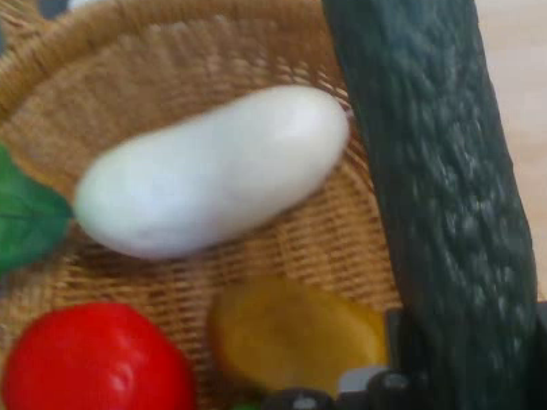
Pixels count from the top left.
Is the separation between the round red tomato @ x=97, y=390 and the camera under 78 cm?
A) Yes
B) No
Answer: A
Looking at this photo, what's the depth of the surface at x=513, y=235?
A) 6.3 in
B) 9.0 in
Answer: A
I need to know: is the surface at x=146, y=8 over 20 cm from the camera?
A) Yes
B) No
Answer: A
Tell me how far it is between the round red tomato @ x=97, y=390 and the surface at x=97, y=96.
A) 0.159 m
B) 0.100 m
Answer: A
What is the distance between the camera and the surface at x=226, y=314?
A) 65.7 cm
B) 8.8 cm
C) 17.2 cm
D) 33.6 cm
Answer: D
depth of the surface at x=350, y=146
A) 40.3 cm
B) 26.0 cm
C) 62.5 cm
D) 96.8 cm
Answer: A
